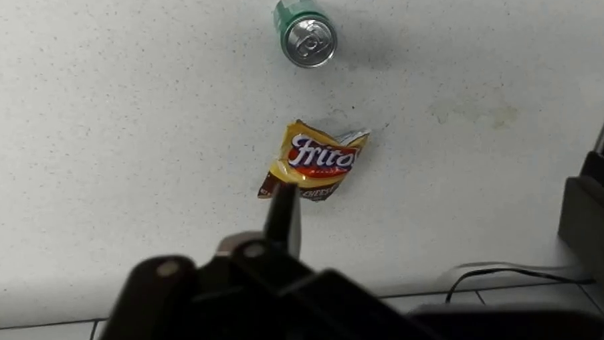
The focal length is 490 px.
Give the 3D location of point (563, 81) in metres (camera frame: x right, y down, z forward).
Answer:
(0.353, -0.120, 0.635)

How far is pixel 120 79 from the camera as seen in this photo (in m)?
0.56

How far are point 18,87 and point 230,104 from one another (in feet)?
0.74

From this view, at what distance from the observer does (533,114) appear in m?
0.66

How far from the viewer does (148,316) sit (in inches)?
3.81

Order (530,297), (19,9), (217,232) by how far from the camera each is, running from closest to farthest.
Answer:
1. (19,9)
2. (217,232)
3. (530,297)

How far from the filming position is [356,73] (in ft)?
1.95

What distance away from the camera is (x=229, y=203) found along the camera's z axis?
0.67 metres

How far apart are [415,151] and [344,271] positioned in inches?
8.85

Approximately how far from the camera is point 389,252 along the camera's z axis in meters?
0.76

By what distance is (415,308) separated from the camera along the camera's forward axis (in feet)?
2.59

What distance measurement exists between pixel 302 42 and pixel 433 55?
0.21 meters

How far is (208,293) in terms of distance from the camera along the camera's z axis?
0.373 ft

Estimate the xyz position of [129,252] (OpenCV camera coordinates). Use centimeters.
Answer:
(-23.4, 11.2, 69.4)

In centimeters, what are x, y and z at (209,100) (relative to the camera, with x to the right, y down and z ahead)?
(-10.9, -8.4, 59.0)

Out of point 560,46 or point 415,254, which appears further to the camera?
point 415,254

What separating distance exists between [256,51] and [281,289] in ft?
1.63

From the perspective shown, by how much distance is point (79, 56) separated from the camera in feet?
1.79

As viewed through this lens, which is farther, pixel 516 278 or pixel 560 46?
pixel 516 278

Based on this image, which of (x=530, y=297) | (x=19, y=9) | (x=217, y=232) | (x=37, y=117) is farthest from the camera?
(x=530, y=297)

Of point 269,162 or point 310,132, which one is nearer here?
point 310,132

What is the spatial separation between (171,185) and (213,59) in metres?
0.18

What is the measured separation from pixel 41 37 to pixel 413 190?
19.44 inches
